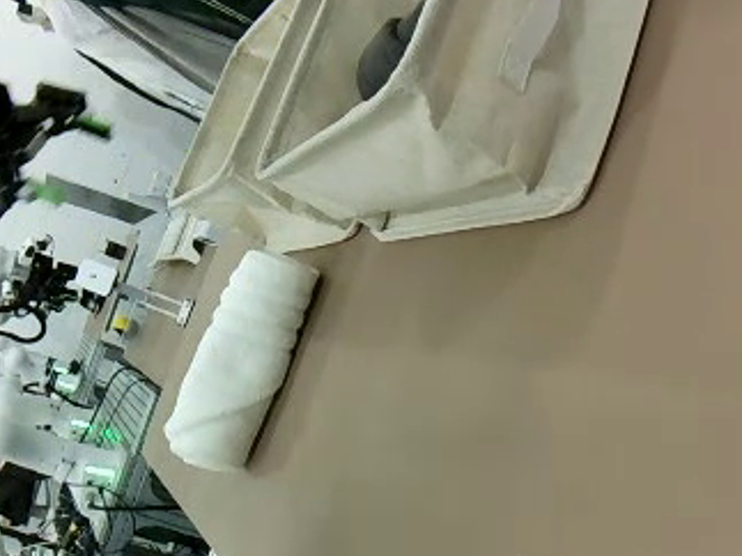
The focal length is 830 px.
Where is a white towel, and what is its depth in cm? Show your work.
Pixel: (244, 352)
Opposite edges: (193, 466), (287, 261)
Size in pixels = sqrt((287 - 193)^2 + (466 - 261)^2) = 226 px
True size: about 20.7 cm
Depth = focal length * true size / size in pixels = 830 * 20.7 / 226 = 76.0 cm
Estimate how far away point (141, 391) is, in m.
2.500
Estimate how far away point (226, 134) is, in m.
0.944
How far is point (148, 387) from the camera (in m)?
2.422
